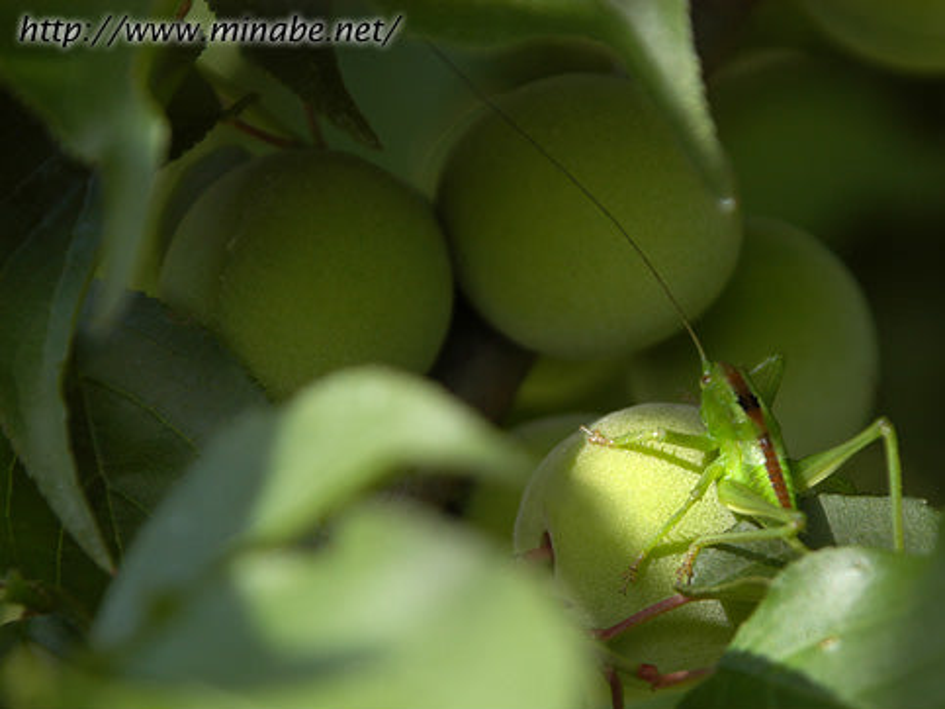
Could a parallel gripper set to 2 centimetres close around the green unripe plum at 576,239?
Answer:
no
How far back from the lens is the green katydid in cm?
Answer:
approximately 24.2 centimetres
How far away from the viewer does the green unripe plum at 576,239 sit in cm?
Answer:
approximately 24.9 centimetres
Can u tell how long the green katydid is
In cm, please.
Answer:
approximately 8.4 centimetres
